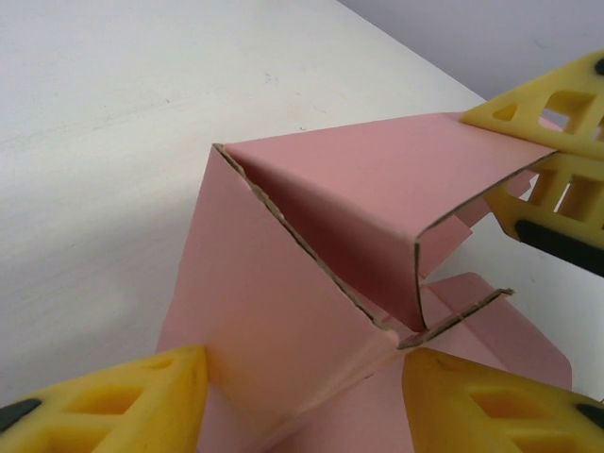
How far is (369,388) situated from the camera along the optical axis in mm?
156

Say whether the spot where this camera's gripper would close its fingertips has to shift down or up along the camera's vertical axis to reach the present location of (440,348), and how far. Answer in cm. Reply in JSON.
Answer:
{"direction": "down", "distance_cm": 2.7}

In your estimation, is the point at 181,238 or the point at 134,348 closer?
the point at 134,348

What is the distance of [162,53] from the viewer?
27.0 cm

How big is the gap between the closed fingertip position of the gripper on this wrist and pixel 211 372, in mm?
24

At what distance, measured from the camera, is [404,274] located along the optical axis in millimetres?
65

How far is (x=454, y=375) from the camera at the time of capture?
0.241 ft

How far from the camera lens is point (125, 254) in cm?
15.3

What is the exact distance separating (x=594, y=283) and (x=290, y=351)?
32.8 centimetres

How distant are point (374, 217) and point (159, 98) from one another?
21.3 centimetres

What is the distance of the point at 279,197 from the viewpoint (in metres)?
0.075

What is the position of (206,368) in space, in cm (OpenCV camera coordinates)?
(-2.3, 3.5, 9.2)

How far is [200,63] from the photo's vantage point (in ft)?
0.922

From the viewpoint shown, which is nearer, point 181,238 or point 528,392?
point 528,392

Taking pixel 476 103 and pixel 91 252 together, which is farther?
pixel 476 103

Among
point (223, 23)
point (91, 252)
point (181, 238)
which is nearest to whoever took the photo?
point (91, 252)

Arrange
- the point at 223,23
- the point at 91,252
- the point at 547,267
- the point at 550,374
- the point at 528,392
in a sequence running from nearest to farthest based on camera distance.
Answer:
the point at 528,392
the point at 91,252
the point at 550,374
the point at 547,267
the point at 223,23

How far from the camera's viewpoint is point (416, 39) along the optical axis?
0.581 m

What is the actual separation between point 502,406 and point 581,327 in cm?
23.5

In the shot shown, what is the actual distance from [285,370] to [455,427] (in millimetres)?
31

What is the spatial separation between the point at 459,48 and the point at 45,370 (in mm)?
634

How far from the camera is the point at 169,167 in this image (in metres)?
0.196

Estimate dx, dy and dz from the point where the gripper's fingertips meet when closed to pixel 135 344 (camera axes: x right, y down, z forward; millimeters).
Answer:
(-60, 8, 38)

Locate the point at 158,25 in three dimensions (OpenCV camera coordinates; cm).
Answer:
(-11.3, -16.2, 29.5)

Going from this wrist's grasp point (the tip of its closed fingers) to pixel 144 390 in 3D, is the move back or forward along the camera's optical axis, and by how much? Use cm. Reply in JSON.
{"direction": "back", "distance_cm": 2.5}

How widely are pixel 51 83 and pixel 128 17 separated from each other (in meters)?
0.116

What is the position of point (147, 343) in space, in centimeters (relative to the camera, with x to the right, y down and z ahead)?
(-5.5, 4.2, 13.3)
